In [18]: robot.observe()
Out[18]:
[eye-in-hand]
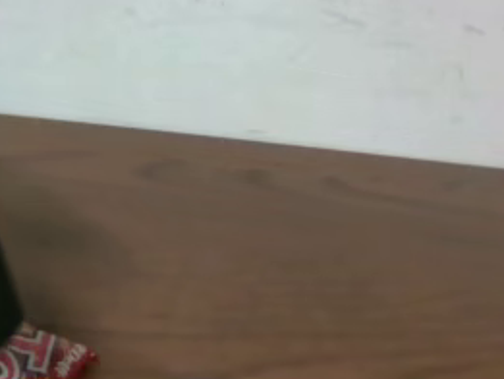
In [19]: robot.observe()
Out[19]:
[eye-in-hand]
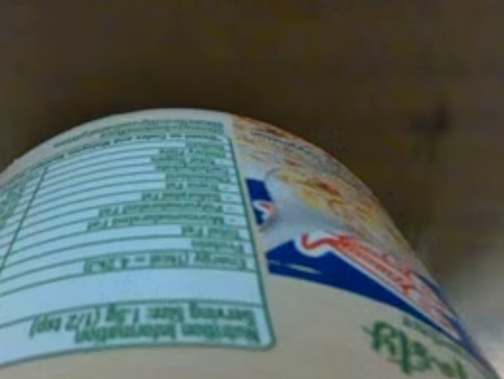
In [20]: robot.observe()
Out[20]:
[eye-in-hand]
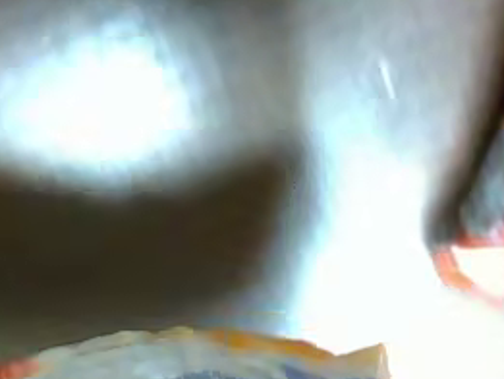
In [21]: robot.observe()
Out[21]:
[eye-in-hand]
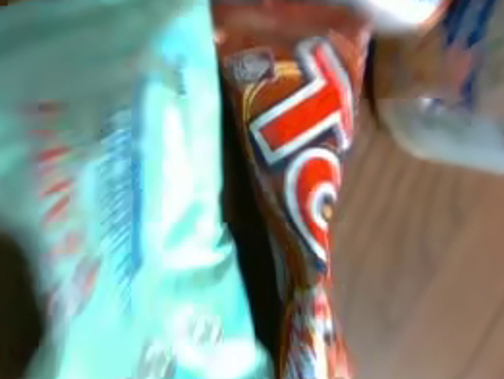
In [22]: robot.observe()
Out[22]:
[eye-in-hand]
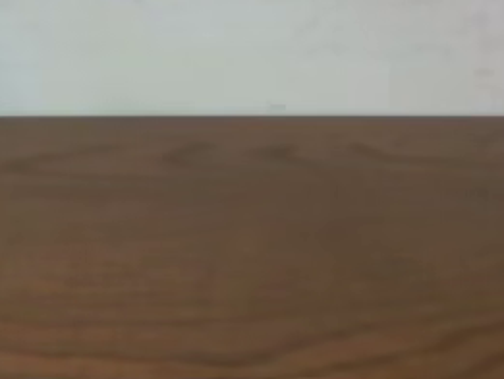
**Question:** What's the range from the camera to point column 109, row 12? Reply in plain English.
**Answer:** About 57.2 centimeters.

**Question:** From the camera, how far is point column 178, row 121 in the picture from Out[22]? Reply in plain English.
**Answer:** About 62.5 centimeters.

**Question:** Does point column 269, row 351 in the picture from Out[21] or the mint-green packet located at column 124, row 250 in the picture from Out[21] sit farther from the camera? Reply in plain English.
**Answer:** It's point column 269, row 351 in the picture from Out[21].

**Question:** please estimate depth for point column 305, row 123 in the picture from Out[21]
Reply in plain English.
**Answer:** 16.9 centimeters.

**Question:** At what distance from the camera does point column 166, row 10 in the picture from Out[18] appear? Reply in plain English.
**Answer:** It's 56.3 centimeters away.

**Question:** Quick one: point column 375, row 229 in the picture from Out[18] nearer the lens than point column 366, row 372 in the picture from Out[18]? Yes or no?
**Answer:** no

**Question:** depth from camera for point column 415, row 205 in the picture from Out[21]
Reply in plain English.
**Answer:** About 25.2 centimeters.

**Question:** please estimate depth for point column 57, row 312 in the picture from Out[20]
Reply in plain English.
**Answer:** 9.8 centimeters from the camera.

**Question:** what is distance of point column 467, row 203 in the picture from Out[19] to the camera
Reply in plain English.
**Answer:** Around 9.2 centimeters.

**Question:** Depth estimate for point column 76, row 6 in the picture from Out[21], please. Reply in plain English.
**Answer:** 13.1 centimeters or so.

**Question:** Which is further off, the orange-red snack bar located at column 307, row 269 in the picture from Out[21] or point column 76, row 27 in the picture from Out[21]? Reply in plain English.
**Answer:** The orange-red snack bar located at column 307, row 269 in the picture from Out[21].

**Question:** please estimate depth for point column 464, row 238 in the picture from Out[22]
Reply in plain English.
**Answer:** Around 47.4 centimeters.

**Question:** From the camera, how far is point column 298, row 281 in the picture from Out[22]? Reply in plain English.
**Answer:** That's 41.5 centimeters.

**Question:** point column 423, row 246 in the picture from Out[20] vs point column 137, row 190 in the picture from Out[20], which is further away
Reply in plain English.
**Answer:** Point column 423, row 246 in the picture from Out[20], by depth.

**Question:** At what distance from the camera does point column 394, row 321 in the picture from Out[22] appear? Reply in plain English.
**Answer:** It's about 38.7 centimeters away.

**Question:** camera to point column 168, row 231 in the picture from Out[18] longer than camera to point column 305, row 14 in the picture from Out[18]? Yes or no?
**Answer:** no

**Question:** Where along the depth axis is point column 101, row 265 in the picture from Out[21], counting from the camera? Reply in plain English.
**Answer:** The depth is 14.0 centimeters.

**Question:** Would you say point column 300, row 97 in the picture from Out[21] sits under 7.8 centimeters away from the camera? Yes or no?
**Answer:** no

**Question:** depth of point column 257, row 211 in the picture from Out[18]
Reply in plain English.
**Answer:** I'd say 50.8 centimeters.

